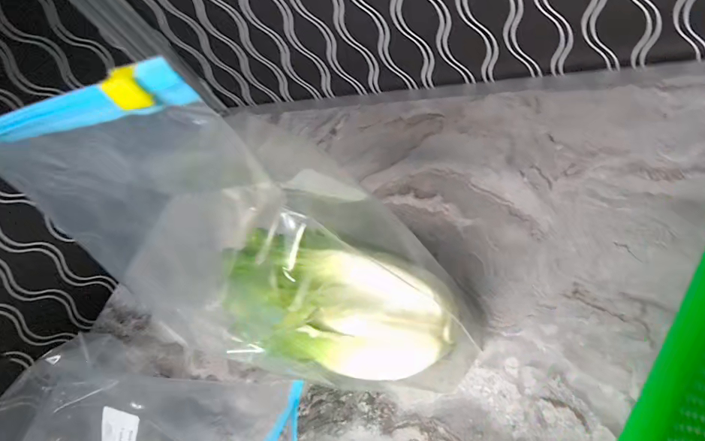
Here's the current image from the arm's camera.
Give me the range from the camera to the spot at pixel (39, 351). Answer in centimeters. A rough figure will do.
It's roughly 75 centimeters from the lens.
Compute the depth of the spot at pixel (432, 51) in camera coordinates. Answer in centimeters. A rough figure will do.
The spot at pixel (432, 51) sits about 59 centimeters away.
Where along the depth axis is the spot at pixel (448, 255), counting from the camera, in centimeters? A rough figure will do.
Its depth is about 45 centimeters.
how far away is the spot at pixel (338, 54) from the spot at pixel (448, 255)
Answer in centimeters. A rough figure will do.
About 32 centimeters.
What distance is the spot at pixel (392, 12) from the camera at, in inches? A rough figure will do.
23 inches.
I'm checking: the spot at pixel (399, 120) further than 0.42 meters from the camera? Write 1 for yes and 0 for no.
1
